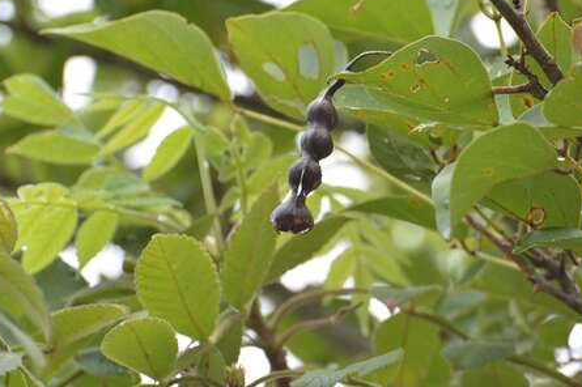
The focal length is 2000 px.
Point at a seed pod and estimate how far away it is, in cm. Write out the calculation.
Position in the image: (292, 216)
Endpoints: (271, 217), (311, 215)
Size in pixels = √((311 - 271)² + (217 - 215)²) = 40 px
Actual size ≈ 1.5 cm
Depth = focal length × actual size / size in pixels = 2000 × 1.5 / 40 = 75.0 cm
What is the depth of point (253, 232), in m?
0.797
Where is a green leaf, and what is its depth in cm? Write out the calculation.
Position in the image: (158, 47)
Endpoints: (46, 30), (221, 69)
Size in pixels = √((221 - 46)² + (69 - 30)²) = 179 px
Actual size ≈ 7.7 cm
Depth = focal length × actual size / size in pixels = 2000 × 7.7 / 179 = 86.0 cm
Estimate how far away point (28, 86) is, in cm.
98.6
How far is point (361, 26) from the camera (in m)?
0.880
